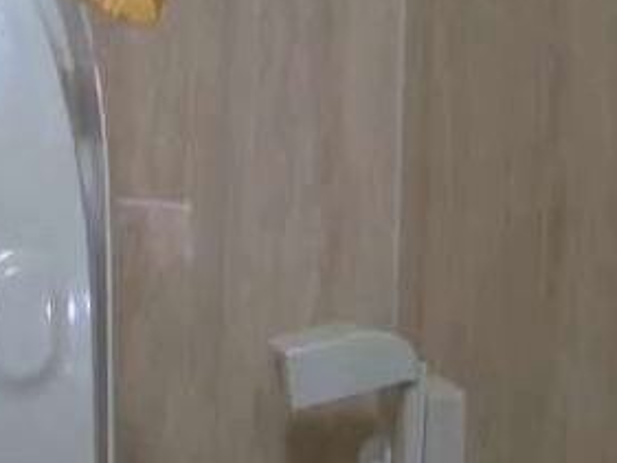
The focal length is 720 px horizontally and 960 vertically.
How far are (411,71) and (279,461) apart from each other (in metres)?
0.303

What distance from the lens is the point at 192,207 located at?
2.121ft

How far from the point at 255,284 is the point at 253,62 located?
15.5cm

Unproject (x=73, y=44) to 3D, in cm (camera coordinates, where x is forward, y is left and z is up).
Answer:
(37.0, 12.3, 7.3)

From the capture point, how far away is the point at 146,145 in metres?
0.647

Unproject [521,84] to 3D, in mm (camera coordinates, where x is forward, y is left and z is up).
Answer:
(575, -165, 86)

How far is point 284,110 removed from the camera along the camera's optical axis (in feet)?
2.189

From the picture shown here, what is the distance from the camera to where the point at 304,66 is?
0.677 meters

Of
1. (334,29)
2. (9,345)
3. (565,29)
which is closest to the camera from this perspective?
(9,345)

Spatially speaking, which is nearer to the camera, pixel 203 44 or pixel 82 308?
pixel 82 308

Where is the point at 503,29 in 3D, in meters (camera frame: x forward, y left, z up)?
(0.605, -0.159, 0.124)

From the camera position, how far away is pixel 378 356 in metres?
0.592

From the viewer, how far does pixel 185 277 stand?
0.641m

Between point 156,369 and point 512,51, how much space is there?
14.22 inches

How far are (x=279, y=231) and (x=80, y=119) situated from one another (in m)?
0.312

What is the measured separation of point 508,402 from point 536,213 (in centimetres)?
11.5

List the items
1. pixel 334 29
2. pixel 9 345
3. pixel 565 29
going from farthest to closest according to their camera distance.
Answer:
1. pixel 334 29
2. pixel 565 29
3. pixel 9 345

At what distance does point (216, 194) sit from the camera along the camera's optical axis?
65.0 centimetres

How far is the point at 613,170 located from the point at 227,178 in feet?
1.066

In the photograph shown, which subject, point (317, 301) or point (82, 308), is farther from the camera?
point (317, 301)

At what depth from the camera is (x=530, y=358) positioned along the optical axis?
0.544 metres

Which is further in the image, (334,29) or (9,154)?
(334,29)

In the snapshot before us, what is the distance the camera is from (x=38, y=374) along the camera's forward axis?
0.297m
